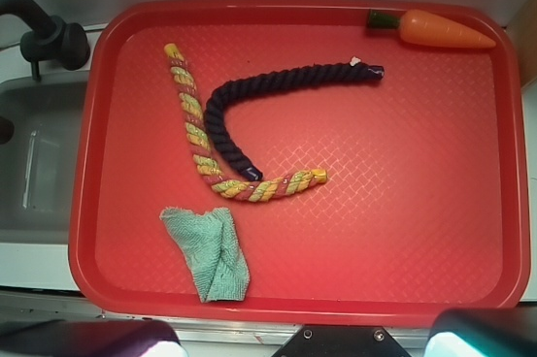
Is the toy carrot at pixel (442, 29) lost if only the right half of the frame is kept? no
With col = 1 - int(2 * x / width), which index would the tray at pixel (408, 181) get, column 1 or column 0? column 0
